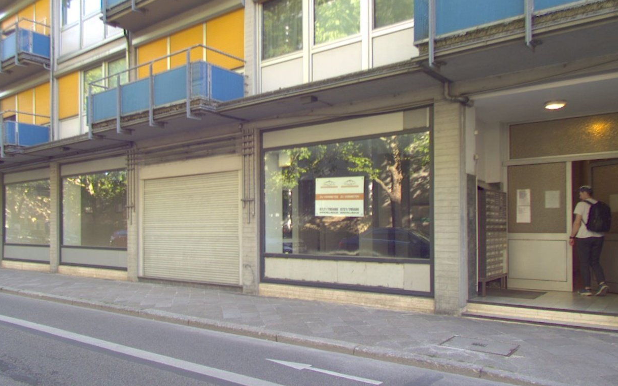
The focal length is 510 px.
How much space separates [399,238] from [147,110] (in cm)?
1249

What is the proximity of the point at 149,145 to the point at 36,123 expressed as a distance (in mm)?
6075

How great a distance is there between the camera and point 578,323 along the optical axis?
24.5 ft

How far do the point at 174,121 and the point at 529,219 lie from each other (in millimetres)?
7024

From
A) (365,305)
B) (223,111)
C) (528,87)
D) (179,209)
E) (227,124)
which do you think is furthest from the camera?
(179,209)

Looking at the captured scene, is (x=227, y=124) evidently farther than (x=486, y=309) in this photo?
Yes

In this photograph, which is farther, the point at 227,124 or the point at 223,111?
the point at 227,124

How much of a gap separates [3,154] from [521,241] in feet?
44.7

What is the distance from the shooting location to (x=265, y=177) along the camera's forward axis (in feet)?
34.2

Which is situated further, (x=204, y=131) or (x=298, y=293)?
(x=204, y=131)

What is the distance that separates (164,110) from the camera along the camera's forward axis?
10069 mm

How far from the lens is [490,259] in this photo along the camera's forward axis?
8.73m

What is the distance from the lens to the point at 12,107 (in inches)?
658

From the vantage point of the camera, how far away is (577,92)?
325 inches

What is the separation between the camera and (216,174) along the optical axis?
36.6 feet

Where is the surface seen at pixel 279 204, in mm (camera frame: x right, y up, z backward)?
(-654, -235, -10878)

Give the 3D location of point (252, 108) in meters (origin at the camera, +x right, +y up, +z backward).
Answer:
(-1.08, 1.54, -9.57)

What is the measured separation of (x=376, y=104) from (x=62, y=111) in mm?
10521

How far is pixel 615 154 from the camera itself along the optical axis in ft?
30.8

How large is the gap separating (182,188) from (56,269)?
605 cm

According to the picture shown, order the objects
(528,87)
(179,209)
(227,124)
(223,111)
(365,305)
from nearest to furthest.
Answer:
(528,87), (365,305), (223,111), (227,124), (179,209)

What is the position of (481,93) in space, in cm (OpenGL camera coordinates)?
(261, 147, -837)

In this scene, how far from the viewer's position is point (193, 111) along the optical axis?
961cm
